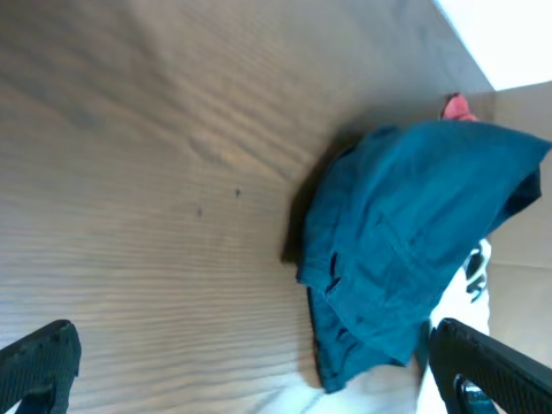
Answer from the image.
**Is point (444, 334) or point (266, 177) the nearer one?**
point (444, 334)

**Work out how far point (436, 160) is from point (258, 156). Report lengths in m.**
0.191 metres

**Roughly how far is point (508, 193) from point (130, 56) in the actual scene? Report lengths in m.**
0.424 metres

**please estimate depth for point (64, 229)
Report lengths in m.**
0.193 metres

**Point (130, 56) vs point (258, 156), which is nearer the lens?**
point (130, 56)

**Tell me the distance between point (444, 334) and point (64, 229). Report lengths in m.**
0.184 metres

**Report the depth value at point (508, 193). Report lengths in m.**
0.441 metres

